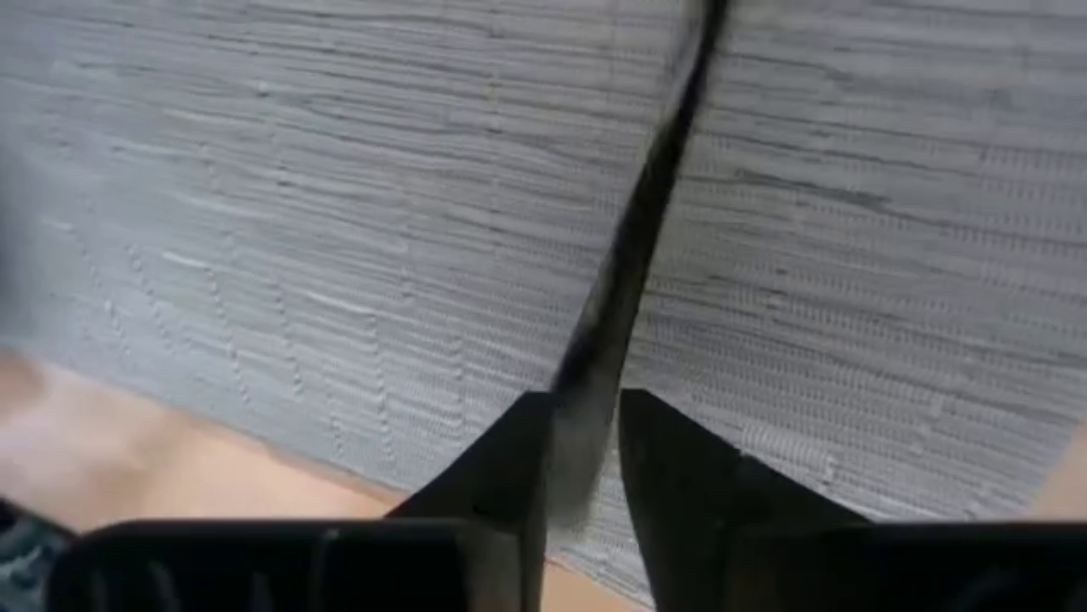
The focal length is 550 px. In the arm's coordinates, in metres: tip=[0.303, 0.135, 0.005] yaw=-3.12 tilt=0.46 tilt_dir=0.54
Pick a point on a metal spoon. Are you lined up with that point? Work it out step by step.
Metal spoon: pixel (620, 306)
Spot straight below the gripper: (604, 377)
Gap right in the picture ≈ 0.001 m
Gap up in the picture ≈ 0.018 m
Picture right, in the arm's axes = (cos(yaw), sin(yaw)) = (cos(-3.12), sin(-3.12)) = (-1.000, -0.022)
Picture up, in the arm's axes = (-sin(yaw), cos(yaw)) = (0.022, -1.000)
Move = gap right × picture right + gap up × picture up = 0.001 × (-1.000, -0.022) + 0.018 × (0.022, -1.000) = (-0.001, -0.018) m
New position = tip + move = (0.303, 0.135) + (-0.001, -0.018) = (0.302, 0.117) m
Distance to move = √((-0.001)² + (-0.018)²) = 0.018 m
Lined up (within 0.02 m)? 0.018 < 0.02, so yes
